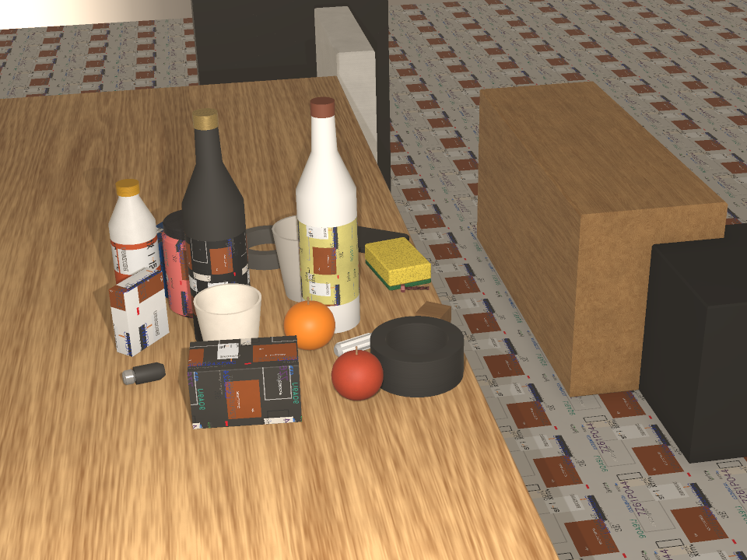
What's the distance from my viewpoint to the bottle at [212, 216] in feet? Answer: 4.7
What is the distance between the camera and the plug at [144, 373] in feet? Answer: 4.7
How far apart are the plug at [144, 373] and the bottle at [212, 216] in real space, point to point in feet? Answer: 0.7
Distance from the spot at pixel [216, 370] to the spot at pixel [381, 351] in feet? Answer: 0.7
